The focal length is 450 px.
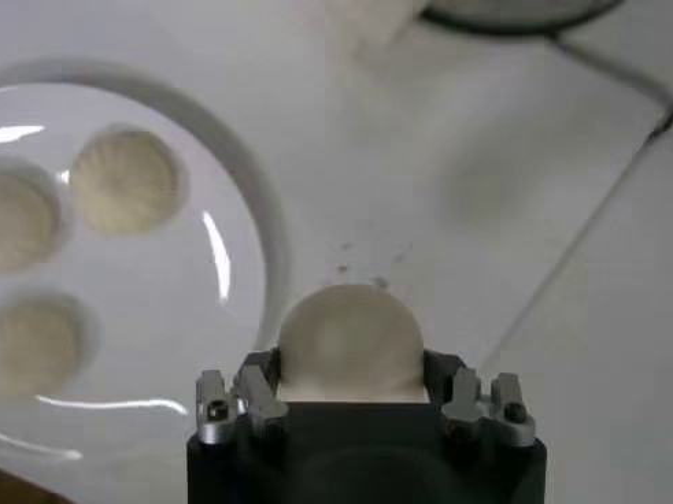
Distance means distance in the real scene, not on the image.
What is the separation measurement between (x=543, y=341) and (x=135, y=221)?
1.657 feet

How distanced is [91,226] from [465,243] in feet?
1.33

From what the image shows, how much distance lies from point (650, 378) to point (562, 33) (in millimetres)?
476

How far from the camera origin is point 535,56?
492mm

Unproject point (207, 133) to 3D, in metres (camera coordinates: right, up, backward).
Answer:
(-0.128, 0.117, -0.443)

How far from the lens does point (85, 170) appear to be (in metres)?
0.42

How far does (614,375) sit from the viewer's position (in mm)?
617

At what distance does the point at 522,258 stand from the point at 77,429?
0.56 metres

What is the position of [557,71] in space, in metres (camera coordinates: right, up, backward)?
(0.246, 0.201, -0.501)

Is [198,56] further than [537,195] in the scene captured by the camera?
No

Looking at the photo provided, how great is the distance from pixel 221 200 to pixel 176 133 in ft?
0.26

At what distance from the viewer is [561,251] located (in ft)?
1.82

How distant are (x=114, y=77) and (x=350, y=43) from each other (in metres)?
0.23

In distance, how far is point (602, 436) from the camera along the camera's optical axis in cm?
64.0

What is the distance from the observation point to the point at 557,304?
0.57m

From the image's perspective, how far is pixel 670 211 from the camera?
568 mm

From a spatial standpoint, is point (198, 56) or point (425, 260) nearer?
point (198, 56)

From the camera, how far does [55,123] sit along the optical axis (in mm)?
409

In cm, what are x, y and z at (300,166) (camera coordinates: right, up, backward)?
(-3.8, 8.9, -47.0)

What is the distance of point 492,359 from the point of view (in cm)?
57.6
